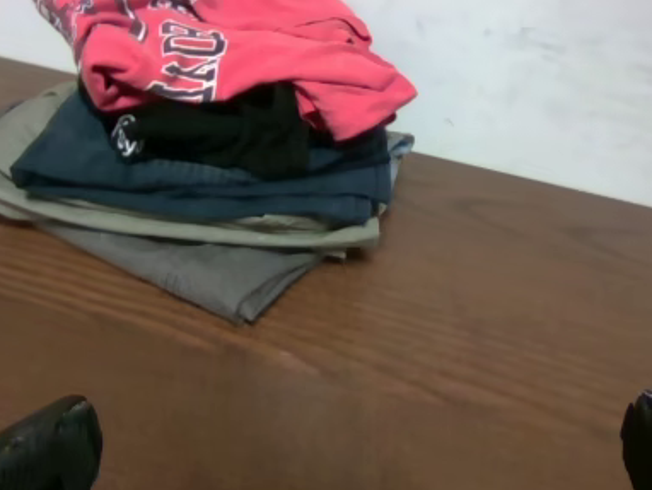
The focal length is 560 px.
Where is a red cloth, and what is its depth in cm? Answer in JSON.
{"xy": [186, 31], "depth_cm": 36.2}
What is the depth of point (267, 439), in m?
0.276
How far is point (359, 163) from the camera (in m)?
0.393
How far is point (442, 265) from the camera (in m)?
0.436
